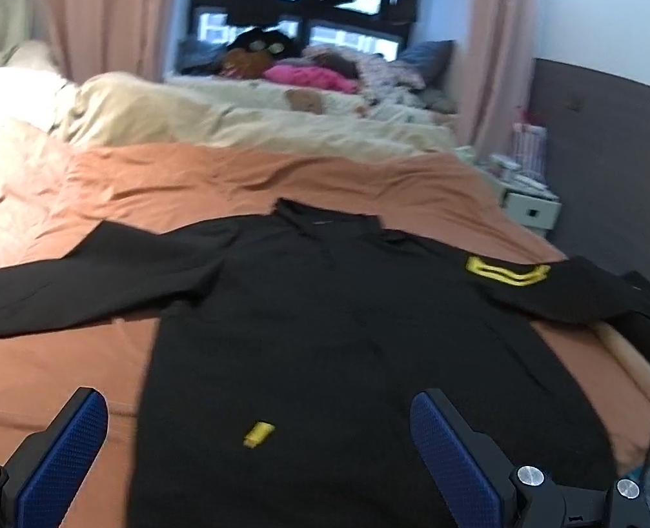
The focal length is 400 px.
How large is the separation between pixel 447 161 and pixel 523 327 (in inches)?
29.01

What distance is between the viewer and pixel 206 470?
274 millimetres

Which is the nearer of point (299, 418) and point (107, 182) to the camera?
point (299, 418)

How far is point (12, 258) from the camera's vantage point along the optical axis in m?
0.495

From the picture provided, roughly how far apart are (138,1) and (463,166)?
137.4 centimetres

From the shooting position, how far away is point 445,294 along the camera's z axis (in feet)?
2.002

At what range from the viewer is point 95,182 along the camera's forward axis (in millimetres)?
766

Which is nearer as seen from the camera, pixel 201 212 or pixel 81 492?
pixel 81 492

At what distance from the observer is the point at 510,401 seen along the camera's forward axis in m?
0.415

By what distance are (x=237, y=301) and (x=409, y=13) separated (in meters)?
2.117

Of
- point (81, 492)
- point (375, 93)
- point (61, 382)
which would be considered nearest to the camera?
point (81, 492)

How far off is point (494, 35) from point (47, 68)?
1963mm

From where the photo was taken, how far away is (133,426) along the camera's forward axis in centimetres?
30.1

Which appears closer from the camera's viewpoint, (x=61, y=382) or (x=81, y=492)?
(x=81, y=492)

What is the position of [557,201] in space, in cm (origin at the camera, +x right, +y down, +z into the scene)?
(116.9, -30.9, 170.7)

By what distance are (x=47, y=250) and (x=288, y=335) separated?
0.441 metres

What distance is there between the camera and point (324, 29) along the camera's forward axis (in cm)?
226.5

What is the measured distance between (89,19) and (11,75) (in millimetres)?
572

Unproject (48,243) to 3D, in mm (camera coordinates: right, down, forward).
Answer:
(-473, -40, 561)

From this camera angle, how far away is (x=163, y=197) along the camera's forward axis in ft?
2.645

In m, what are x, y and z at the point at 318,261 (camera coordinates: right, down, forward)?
(-0.010, -0.004, 0.640)

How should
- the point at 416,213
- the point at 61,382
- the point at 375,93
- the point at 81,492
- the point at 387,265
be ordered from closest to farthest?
the point at 81,492 → the point at 61,382 → the point at 387,265 → the point at 416,213 → the point at 375,93

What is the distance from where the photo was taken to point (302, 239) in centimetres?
70.3
